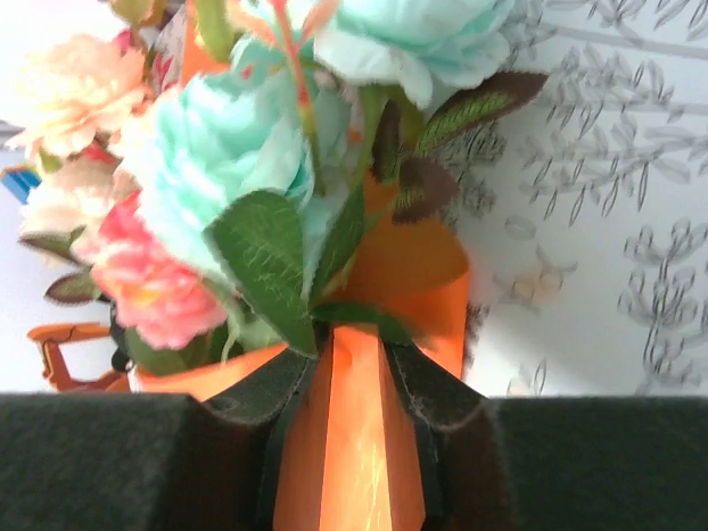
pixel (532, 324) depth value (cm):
12.6
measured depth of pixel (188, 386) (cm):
16.4
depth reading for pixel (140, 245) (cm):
16.2
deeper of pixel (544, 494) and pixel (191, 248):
pixel (191, 248)
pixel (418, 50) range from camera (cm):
11.1
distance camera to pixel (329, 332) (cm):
12.9
